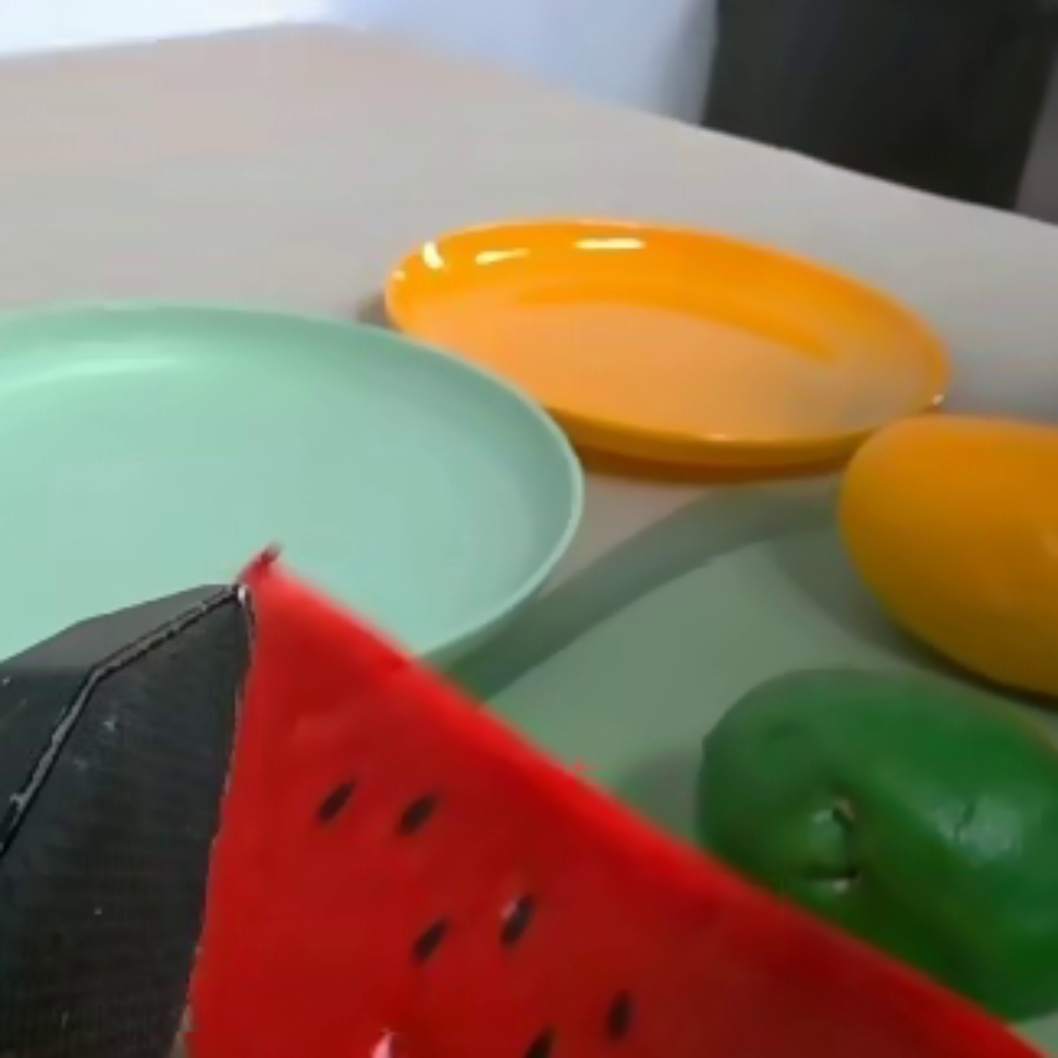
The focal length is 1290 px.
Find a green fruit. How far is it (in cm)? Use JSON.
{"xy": [896, 804], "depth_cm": 19.5}
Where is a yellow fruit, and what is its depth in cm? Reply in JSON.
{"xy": [1000, 533], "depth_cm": 27.9}
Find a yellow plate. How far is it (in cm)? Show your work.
Pixel: (674, 344)
Edges: (387, 308), (944, 382)
Apparent size = sqrt((944 - 387)^2 + (382 - 308)^2) = 562 px
Real size ≈ 18.7 cm
Depth = focal length * real size / apparent size = 1290 * 18.7 / 562 = 42.9 cm
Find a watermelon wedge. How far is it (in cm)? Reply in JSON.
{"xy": [514, 1046], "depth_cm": 14.3}
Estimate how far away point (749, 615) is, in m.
0.310
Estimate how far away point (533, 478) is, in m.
0.338
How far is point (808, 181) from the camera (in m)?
0.712
